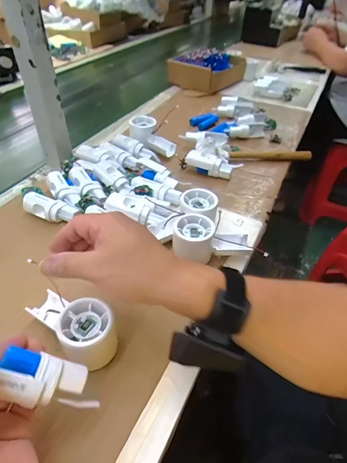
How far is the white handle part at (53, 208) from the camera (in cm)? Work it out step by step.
Opposite edges: (24, 195), (78, 213)
Real span ≈ 9.2 cm
Apparent span = √((78 - 24)² + (213 - 195)²) = 57 px
Focal length ≈ 310 px
Distance = focal length × real span / apparent span = 310 × 9.2 / 57 = 50.0 cm
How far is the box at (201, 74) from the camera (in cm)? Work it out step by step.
Opposite edges: (166, 61), (243, 78)
Real span ≈ 25.7 cm
Apparent span = √((243 - 166)² + (78 - 61)²) = 79 px
Distance = focal length × real span / apparent span = 310 × 25.7 / 79 = 100.8 cm
